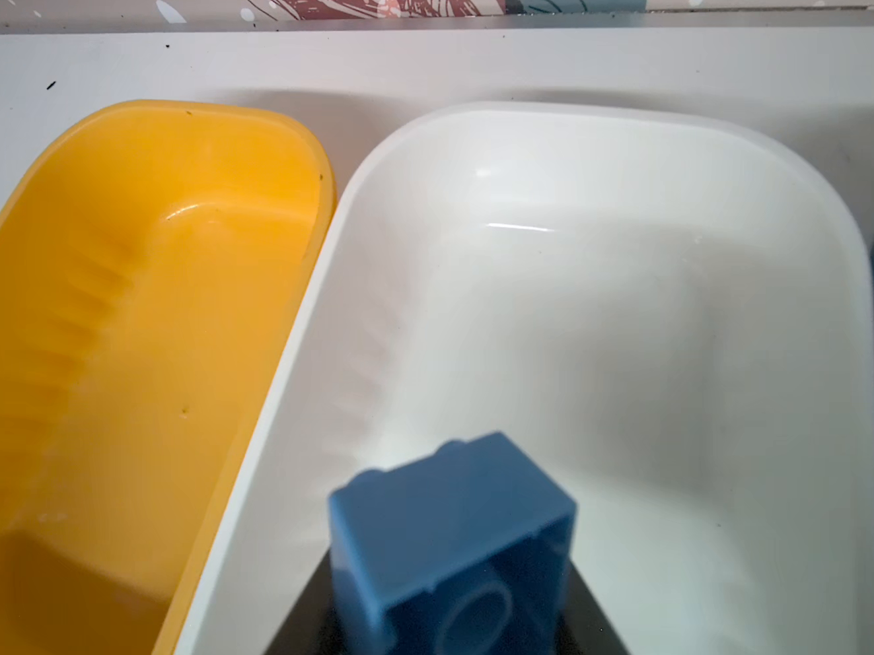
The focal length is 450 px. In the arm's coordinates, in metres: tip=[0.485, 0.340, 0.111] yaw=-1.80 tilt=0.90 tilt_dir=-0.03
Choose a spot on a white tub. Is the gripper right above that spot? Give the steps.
White tub: pixel (604, 290)
Going straight down, the gripper lands at: (495, 528)
Error right in the picture ≈ 0.051 m
Error up in the picture ≈ 0.088 m
Picture right, in the arm's axes = (cos(yaw), sin(yaw)) = (cos(-1.80), sin(-1.80)) = (-0.227, -0.974)
Picture up, in the arm's axes = (-sin(yaw), cos(yaw)) = (0.974, -0.227)
Move = error right × picture right + error up × picture up = 0.051 × (-0.227, -0.974) + 0.088 × (0.974, -0.227) = (0.074, -0.070) m
Goal = tip + move = (0.485, 0.340) + (0.074, -0.070) = (0.559, 0.270) m
Length of the move = √(0.074² + (-0.070)²) = 0.102 m
Lined up (within 0.02 m)? 0.102 ≥ 0.02, so no
